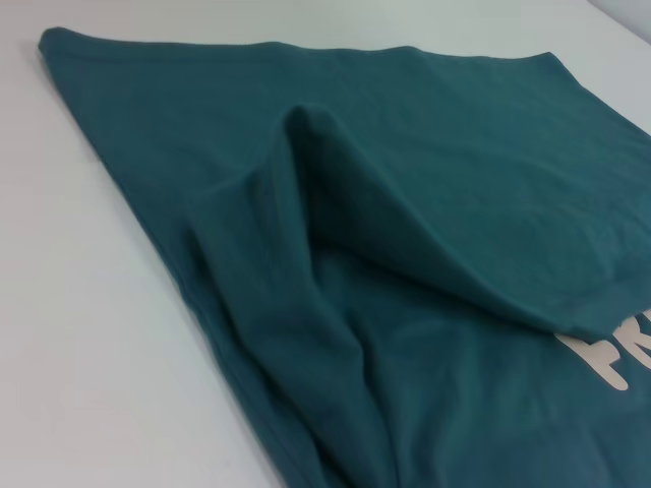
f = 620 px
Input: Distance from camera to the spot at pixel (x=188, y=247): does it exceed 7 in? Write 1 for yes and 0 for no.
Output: 1
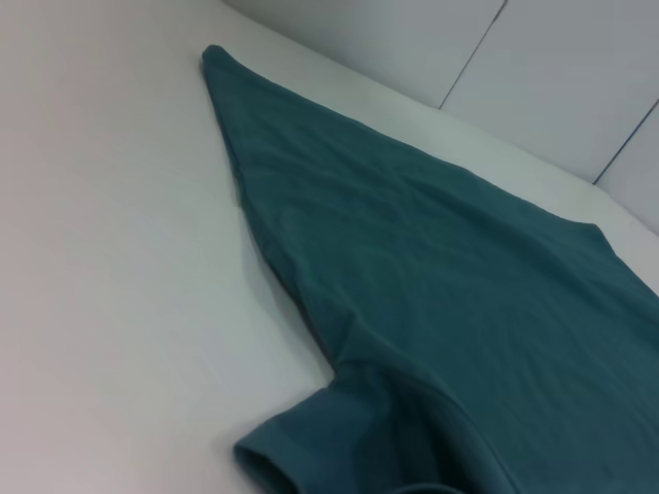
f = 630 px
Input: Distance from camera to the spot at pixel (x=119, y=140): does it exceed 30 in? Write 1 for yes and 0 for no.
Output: 0
